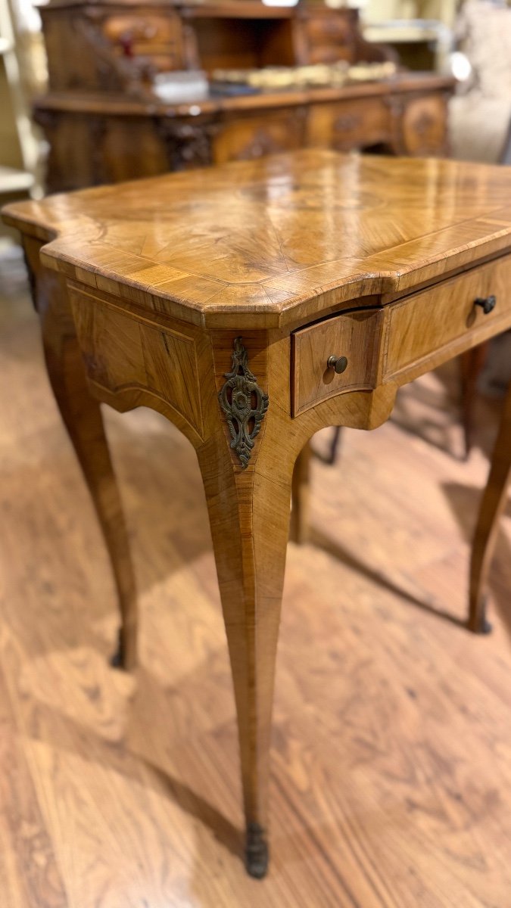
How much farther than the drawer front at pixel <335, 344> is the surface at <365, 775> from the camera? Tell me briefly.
Something like 17.2in.
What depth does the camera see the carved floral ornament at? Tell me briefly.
Roughly 39.4in from the viewpoint.
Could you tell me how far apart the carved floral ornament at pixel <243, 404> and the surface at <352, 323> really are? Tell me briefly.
~6.8in
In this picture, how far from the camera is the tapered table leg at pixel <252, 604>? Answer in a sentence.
The camera is 44.6in from the tapered table leg at pixel <252, 604>.
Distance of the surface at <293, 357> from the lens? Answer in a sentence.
Its depth is about 40.2in.
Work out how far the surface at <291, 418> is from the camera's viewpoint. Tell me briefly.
Depth: 41.6in.
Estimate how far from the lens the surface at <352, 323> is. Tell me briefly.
Maybe 42.1in.
